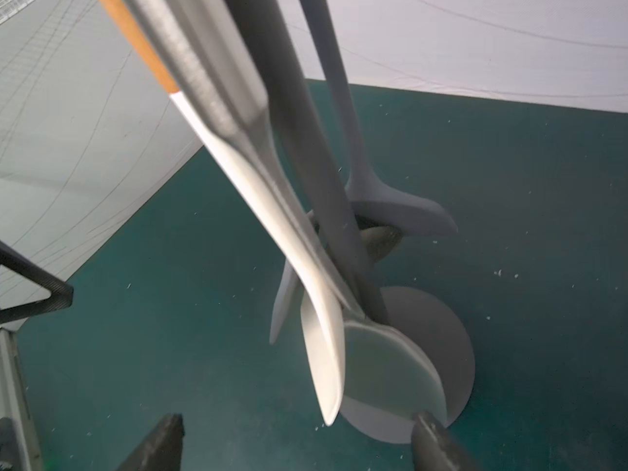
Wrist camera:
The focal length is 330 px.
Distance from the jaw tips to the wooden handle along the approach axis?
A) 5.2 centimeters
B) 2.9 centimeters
B
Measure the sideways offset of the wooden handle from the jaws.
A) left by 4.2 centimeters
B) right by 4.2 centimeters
A
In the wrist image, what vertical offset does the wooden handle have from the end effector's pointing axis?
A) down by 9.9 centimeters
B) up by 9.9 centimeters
B
